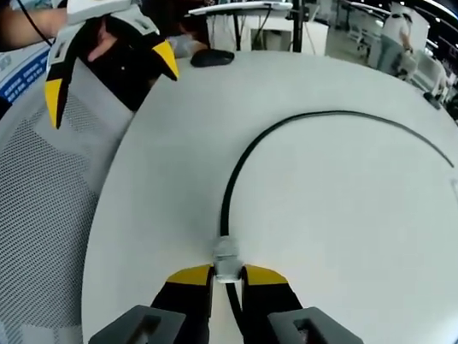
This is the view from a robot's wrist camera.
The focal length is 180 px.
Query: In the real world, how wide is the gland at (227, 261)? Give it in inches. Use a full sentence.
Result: The physical width of the gland at (227, 261) comes out to 0.7 inches.
